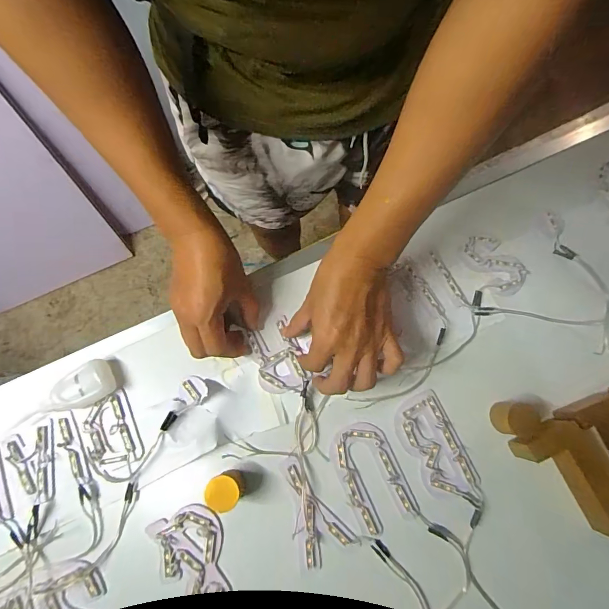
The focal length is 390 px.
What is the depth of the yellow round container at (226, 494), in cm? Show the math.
Edge pixels: (224, 472), (224, 513)
Physical size ≈ 4.2 cm
Apparent size = 513 - 472 = 41 px
Distance from the camera = focal length * physical size / apparent size = 390 * 4.2 / 41 = 40.0 cm
